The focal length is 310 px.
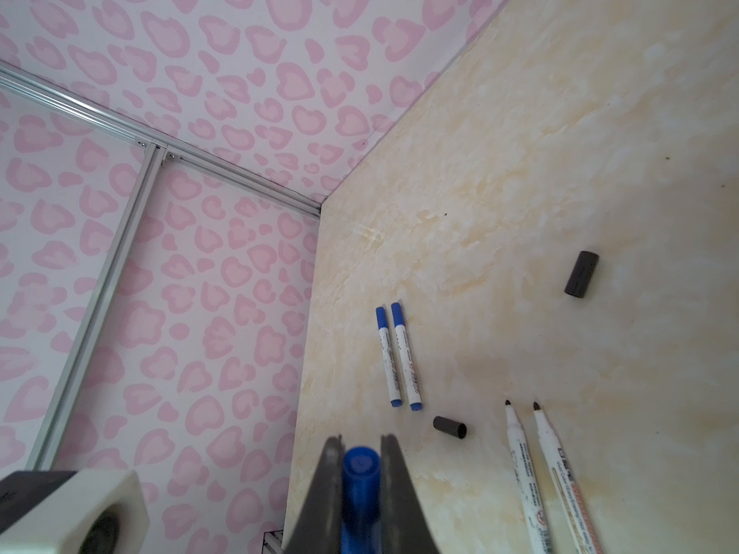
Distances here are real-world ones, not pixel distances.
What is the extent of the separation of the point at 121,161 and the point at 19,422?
19.23 inches

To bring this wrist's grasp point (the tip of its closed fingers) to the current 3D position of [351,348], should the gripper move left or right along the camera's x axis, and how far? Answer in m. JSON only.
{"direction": "left", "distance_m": 0.028}

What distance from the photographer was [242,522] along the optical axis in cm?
61.5

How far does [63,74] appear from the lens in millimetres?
576

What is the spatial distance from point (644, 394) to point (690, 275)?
7.8cm

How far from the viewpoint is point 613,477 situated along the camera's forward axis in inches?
8.50

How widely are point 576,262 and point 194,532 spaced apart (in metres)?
0.74

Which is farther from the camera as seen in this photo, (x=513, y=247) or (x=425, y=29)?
(x=425, y=29)

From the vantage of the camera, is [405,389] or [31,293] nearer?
[405,389]

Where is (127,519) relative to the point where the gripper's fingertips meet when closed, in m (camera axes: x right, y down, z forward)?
(-0.081, 0.030, 0.012)

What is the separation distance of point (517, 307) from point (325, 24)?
493 millimetres

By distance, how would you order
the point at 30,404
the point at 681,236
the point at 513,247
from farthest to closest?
the point at 30,404
the point at 513,247
the point at 681,236

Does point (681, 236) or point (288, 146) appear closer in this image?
point (681, 236)

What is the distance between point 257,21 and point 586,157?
51.1 cm

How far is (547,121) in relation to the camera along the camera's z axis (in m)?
0.33

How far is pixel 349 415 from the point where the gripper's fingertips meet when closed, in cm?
42.3

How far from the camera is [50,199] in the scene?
570 mm

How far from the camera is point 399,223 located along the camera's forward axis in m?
0.51

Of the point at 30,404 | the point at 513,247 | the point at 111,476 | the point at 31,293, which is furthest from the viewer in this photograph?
the point at 31,293

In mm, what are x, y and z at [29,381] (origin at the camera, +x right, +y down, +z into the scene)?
(-568, 163, 494)

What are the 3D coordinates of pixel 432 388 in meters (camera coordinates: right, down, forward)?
(0.072, 0.122, 0.364)

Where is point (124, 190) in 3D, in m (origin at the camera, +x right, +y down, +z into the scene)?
(-0.527, -0.173, 0.645)

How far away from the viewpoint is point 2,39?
0.53m

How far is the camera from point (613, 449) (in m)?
0.22

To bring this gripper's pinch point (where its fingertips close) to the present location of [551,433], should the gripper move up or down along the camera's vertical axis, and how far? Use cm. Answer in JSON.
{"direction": "down", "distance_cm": 6.3}

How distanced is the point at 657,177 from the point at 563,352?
0.460 feet

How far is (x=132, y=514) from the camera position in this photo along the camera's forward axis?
0.352 feet
